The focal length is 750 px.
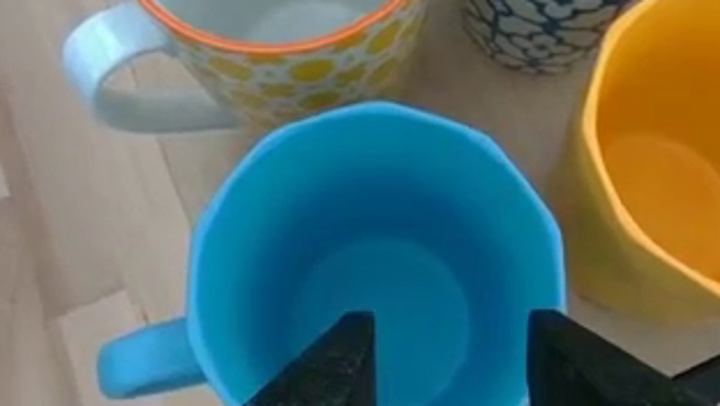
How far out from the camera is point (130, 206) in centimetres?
43.8

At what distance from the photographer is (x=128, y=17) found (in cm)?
19.7

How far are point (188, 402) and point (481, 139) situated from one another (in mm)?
283

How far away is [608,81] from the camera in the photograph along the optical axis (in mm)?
204

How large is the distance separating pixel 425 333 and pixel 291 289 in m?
0.05

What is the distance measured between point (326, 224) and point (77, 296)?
242mm

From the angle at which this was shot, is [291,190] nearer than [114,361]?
No

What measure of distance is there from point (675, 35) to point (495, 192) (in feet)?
0.24

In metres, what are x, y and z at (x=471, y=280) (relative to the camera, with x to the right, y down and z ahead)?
(0.036, 0.025, 0.242)

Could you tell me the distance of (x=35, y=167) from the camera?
44.7 cm

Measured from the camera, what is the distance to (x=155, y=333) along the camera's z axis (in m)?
0.18

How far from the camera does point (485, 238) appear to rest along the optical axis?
0.22 m

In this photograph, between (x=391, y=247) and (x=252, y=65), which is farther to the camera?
(x=391, y=247)

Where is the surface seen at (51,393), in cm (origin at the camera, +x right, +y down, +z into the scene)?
(-16.8, 10.4, 41.1)

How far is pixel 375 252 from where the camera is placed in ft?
0.85

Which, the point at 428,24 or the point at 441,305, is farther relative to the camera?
the point at 428,24

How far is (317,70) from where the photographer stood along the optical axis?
19.5cm
